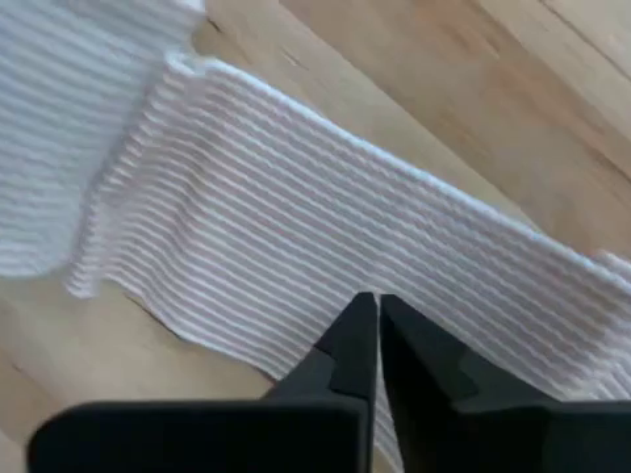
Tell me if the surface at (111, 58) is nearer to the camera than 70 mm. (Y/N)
N

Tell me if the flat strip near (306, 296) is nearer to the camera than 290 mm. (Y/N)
Y

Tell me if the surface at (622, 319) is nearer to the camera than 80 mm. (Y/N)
N

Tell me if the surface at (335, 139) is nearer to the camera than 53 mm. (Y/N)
N

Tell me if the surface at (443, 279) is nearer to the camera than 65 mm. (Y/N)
N

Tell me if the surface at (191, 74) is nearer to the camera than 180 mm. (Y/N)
Y

